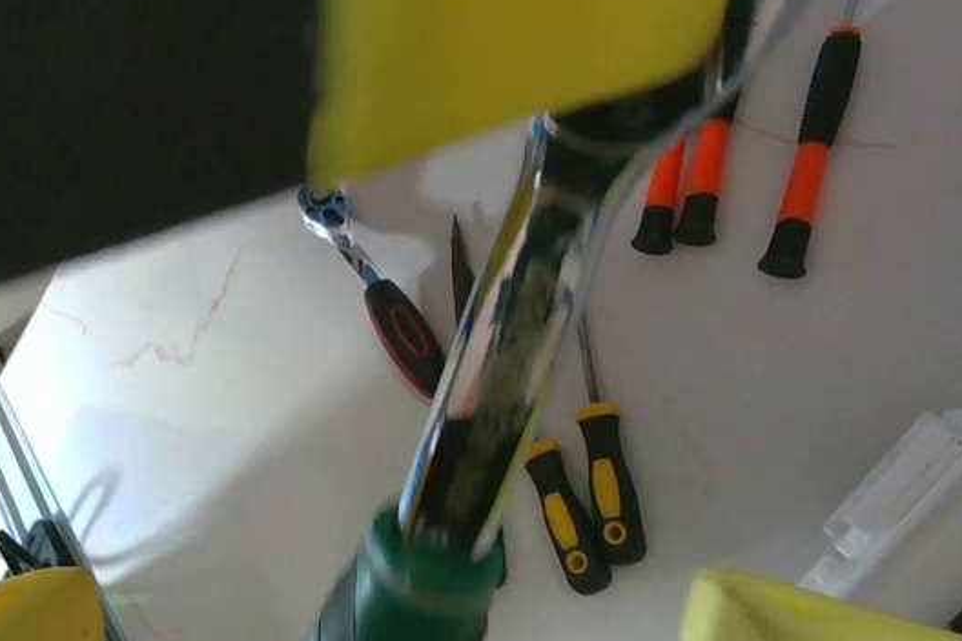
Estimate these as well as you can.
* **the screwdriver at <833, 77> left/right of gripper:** right
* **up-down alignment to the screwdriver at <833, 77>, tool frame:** up by 45mm
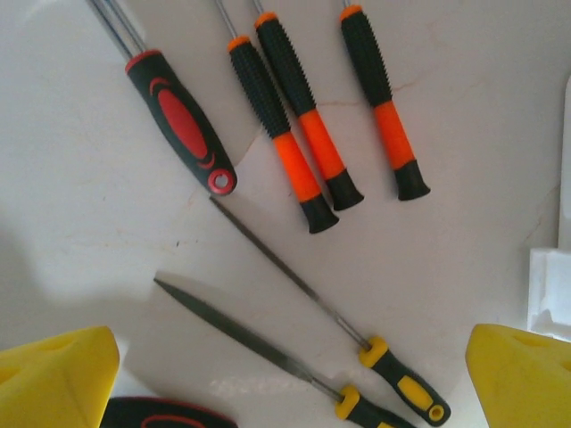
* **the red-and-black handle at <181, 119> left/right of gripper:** left
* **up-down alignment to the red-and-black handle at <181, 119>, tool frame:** up by 44mm
